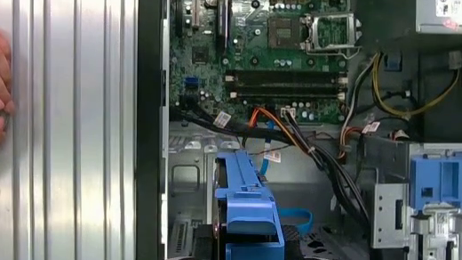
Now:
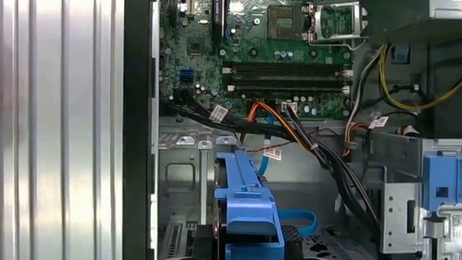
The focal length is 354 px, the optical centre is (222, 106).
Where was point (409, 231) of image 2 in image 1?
[397, 227]
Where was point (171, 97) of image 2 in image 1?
[177, 103]
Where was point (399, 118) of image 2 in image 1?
[391, 123]
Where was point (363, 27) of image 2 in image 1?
[357, 37]
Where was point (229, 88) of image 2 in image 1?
[232, 95]
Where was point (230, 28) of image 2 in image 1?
[233, 38]
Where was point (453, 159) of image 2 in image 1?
[437, 162]
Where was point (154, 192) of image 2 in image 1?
[164, 192]
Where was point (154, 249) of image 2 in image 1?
[164, 244]
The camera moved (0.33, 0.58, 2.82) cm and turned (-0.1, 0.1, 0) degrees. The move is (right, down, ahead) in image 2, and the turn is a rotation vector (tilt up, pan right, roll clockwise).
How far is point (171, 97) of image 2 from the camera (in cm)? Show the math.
In image 1: (177, 103)
Lens distortion: small
Corrected for the turn = (177, 103) rotated by (0.1, -0.1, 0) degrees = (176, 102)
Shift in x = 176 − 171 = 5 px, too small to triangulate
Depth ≈ 42.5 cm
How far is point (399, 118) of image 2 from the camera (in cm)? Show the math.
In image 1: (391, 123)
Lens distortion: small
Corrected for the turn = (391, 123) rotated by (0.1, -0.1, 0) degrees = (390, 122)
Shift in x = 390 − 399 = -9 px, too small to triangulate
Depth ≈ 42.3 cm
